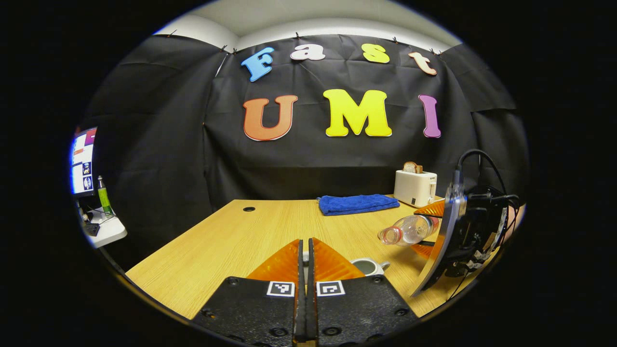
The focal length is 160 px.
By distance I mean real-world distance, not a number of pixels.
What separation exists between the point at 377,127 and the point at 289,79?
57.3 cm

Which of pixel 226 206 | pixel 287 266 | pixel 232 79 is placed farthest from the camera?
pixel 232 79

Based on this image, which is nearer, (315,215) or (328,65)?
(315,215)

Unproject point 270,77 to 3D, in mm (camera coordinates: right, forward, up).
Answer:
(-209, 712, 664)

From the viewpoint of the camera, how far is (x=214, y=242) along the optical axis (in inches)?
12.56

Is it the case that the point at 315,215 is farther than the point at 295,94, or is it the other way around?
the point at 295,94

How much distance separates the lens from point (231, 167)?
0.766 m

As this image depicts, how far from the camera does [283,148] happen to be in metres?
0.727

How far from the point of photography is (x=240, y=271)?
224 mm

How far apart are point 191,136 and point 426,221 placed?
3.322 feet

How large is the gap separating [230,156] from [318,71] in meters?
0.739

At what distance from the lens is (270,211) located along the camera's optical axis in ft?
1.904

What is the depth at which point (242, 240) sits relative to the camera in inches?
13.69

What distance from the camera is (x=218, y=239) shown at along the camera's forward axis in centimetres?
33.8

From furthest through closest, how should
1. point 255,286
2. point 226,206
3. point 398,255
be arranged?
point 226,206
point 398,255
point 255,286

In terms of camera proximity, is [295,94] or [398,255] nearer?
[398,255]

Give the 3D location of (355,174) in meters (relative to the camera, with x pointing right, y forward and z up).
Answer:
(0.239, 0.702, 0.015)

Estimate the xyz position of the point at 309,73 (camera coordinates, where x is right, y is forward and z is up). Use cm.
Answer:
(2.3, 68.4, 66.9)

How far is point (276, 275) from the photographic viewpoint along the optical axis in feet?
0.267

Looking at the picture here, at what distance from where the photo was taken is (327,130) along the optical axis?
702 mm

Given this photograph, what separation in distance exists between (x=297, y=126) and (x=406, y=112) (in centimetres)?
61.1

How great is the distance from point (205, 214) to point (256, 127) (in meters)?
0.622

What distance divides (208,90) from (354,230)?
46.06 inches
